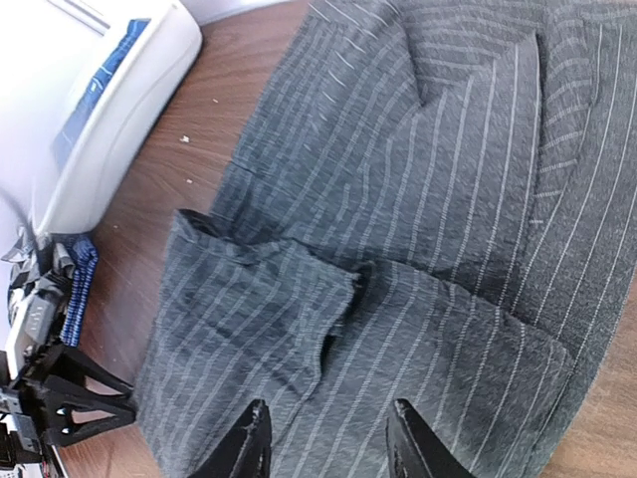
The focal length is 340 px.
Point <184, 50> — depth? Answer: 323 millimetres
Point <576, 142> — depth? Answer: 117 millimetres
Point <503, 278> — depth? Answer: 127 millimetres
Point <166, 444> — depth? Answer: 168 millimetres
